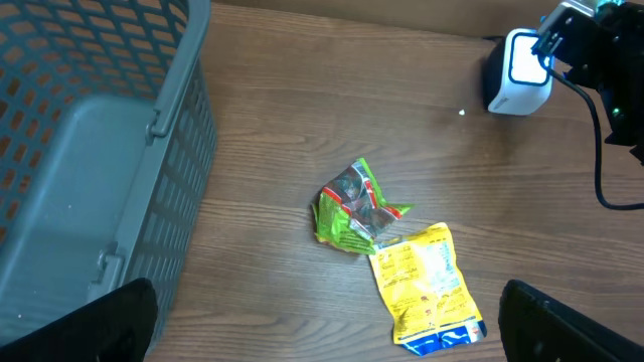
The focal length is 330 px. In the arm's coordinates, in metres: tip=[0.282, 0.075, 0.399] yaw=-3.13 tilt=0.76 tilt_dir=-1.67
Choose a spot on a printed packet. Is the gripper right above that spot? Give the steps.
Printed packet: pixel (428, 300)
Going straight down, the gripper lands at: (293, 286)
Error right in the picture ≈ 0.197 m
Error up in the picture ≈ -0.018 m
Picture right, in the arm's axes = (cos(yaw), sin(yaw)) = (cos(-3.13), sin(-3.13)) = (-1.000, -0.012)
Picture up, in the arm's axes = (-sin(yaw), cos(yaw)) = (0.012, -1.000)
Move = error right × picture right + error up × picture up = 0.197 × (-1.000, -0.012) + (-0.018) × (0.012, -1.000) = (-0.197, 0.016) m
Target = tip + move = (0.282, 0.075) + (-0.197, 0.016) = (0.085, 0.091) m
Length of the move = √((-0.197)² + 0.016²) = 0.198 m
Lined up (within 0.02 m)? 0.198 ≥ 0.02, so no
